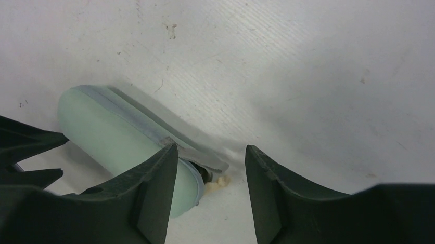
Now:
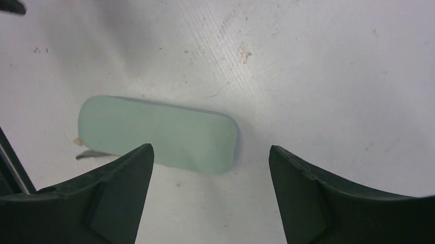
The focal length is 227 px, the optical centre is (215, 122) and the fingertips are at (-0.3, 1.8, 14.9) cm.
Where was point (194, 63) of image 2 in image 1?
[130, 61]
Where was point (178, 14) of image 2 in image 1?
[98, 19]
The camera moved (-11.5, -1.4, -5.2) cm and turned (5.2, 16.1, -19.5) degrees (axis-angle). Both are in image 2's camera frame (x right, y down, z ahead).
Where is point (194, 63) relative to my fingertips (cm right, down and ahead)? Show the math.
In image 1: (130, 61)
Lens distortion: small
With the camera's turn undone = (130, 61) rotated by (-5.2, -16.1, 19.5) degrees = (78, 36)
Disparity in x = 78 − 194 = -116 px
Pixels from centre = 78 − 215 = -137 px
Depth = (focal length × move right − pixels from centre × move ahead) / disparity = (227 × (-11.5) − (-137) × (-5.2)) / (-116) = (-2610.5 − 712.4) / (-116) = -3322.9 / (-116) = 28.6 cm
Right of the camera = (x − centre x) × depth / focal length = (194 − 215) × 28.6 / 227 = -2.6 cm
Down from the camera = (y − centre y) × depth / focal length = (63 − 122) × 28.6 / 227 = -7.4 cm
From the fingertips = (right, down, depth) − fingertips = (-2.6, -7.4, 28.6) − (-0.3, 1.8, 14.9) = (-2.3, -9.2, 13.7) cm
Between the fingers? no
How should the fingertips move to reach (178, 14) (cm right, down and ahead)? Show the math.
In image 1: (98, 19)
Lens distortion: small
With the camera's turn undone = (98, 19) rotated by (-5.2, -16.1, 19.5) degrees = (59, -22)
Disparity in x = 59 − 178 = -119 px
Pixels from centre = 59 − 215 = -156 px
Depth = (focal length × move right − pixels from centre × move ahead) / disparity = (227 × (-11.5) − (-156) × (-5.2)) / (-119) = (-2610.5 − 811.2) / (-119) = -3421.7 / (-119) = 28.8 cm
Right of the camera = (x − centre x) × depth / focal length = (178 − 215) × 28.8 / 227 = -4.7 cm
Down from the camera = (y − centre y) × depth / focal length = (14 − 122) × 28.8 / 227 = -13.7 cm
From the fingertips = (right, down, depth) − fingertips = (-4.7, -13.7, 28.8) − (-0.3, 1.8, 14.9) = (-4.4, -15.5, 13.9) cm
Between the fingers? no
